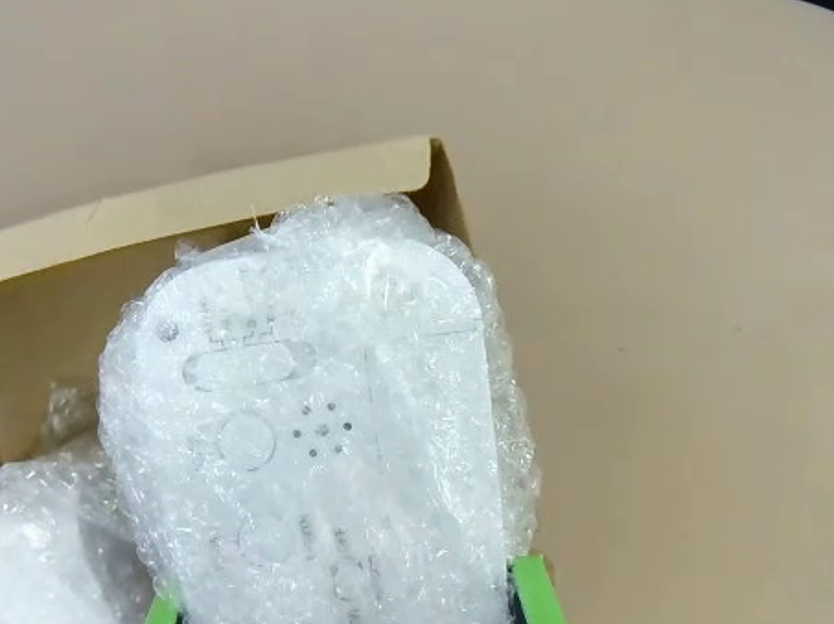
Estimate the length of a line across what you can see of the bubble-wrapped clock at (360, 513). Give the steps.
True span ~ 7.4 cm
Edge pixels: (134, 524), (514, 506)
Span in pixels = sqrt((514 - 134)**2 + (524 - 506)**2) = 380 px
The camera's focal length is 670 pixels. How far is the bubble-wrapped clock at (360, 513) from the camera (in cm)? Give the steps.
Distance = focal length * true span / span in pixels = 670 * 7.4 / 380 = 13.0 cm
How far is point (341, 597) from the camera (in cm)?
12.4
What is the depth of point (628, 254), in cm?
24.3
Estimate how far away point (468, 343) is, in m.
0.120
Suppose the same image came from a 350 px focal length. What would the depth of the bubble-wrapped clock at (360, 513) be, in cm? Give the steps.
Distance = focal length * true span / span in pixels = 350 * 7.4 / 380 = 6.8 cm
